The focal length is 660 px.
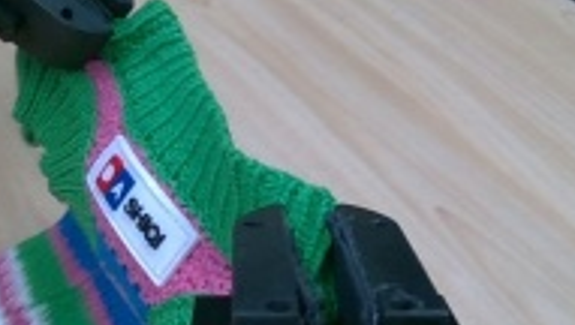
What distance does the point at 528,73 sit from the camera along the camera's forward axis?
0.34 m

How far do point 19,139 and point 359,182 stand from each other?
0.476ft

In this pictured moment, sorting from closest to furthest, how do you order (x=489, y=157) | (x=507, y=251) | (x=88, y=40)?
(x=88, y=40) < (x=507, y=251) < (x=489, y=157)

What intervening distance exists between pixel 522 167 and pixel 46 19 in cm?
21.2

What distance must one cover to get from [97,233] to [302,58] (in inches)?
8.00

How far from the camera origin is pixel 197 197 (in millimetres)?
123

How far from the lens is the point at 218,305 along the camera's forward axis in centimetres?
8.6

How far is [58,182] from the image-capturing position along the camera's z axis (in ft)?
0.55

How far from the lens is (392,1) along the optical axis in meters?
0.37

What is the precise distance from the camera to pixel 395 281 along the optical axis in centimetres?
8.1

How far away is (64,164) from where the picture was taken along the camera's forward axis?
0.16 meters

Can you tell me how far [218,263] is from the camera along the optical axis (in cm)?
11.1

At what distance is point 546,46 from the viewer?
0.35m

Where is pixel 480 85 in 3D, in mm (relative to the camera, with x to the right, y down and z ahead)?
(93, -37, 327)

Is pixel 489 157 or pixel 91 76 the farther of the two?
pixel 489 157

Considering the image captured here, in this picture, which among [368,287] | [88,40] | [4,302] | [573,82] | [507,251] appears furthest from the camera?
[573,82]

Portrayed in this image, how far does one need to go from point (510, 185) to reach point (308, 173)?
0.281 feet

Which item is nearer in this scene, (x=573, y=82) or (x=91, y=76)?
(x=91, y=76)

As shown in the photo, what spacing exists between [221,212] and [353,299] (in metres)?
0.04

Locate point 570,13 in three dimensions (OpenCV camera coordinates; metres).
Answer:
(0.158, -0.082, 0.379)

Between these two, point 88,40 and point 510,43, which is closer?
point 88,40

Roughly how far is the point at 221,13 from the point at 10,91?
0.384ft

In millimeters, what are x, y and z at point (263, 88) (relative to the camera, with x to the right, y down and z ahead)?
(-12, -34, 313)
